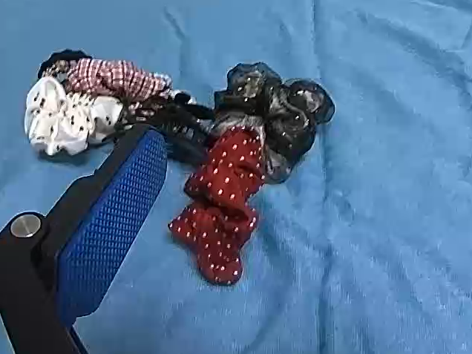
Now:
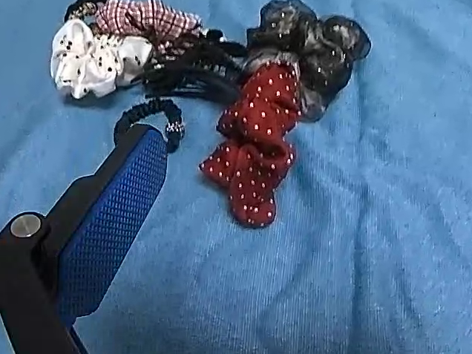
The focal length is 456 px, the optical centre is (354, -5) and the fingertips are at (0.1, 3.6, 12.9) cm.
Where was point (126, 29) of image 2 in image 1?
[97, 89]
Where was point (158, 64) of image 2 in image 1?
[128, 125]
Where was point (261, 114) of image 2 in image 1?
[225, 180]
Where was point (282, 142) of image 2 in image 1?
[245, 206]
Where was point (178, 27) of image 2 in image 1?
[148, 89]
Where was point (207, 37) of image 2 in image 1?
[175, 100]
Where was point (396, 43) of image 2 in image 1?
[362, 105]
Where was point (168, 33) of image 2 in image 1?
[138, 94]
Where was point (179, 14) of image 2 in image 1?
[148, 76]
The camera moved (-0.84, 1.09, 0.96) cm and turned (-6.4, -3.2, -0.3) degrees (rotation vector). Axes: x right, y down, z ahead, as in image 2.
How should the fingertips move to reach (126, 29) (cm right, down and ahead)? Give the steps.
Match in image 1: (97, 89)
Lens distortion: too large to triangulate
Depth ≈ 32.6 cm
Right of the camera ≈ -17.9 cm
Down from the camera ≈ 2.6 cm
From the fingertips = (right, down, depth) − fingertips = (-17.9, 2.6, 32.6) − (0.1, 3.6, 12.9) = (-18.0, -1.0, 19.7) cm
Between the fingers? no
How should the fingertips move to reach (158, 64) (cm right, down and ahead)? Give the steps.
Match in image 1: (128, 125)
Lens distortion: too large to triangulate
Depth ≈ 31.3 cm
Right of the camera ≈ -14.5 cm
Down from the camera ≈ 5.1 cm
From the fingertips = (right, down, depth) − fingertips = (-14.5, 5.1, 31.3) − (0.1, 3.6, 12.9) = (-14.6, 1.5, 18.4) cm
Between the fingers? no
